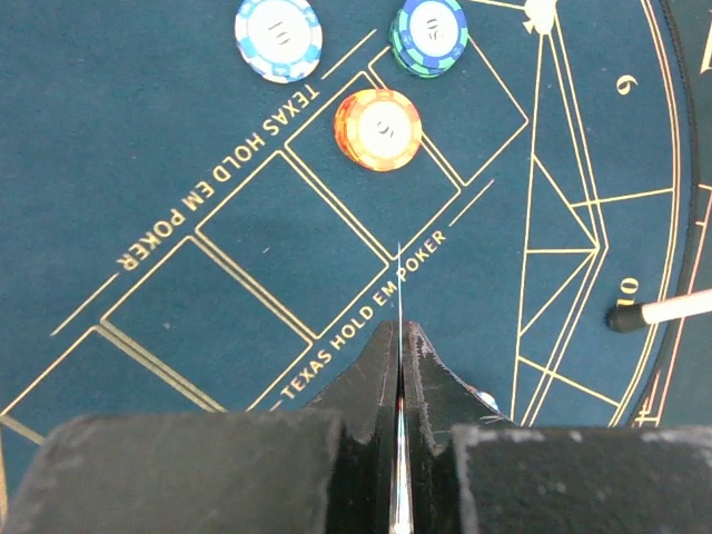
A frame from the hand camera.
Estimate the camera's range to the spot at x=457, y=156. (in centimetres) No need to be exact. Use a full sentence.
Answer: In this image, the depth of the spot at x=457, y=156 is roughly 28 centimetres.
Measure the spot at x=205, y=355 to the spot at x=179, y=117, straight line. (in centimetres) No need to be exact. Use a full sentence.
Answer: The spot at x=205, y=355 and the spot at x=179, y=117 sit about 12 centimetres from each other.
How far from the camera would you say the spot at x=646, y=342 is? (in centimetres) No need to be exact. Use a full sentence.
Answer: The picture puts the spot at x=646, y=342 at a depth of 35 centimetres.
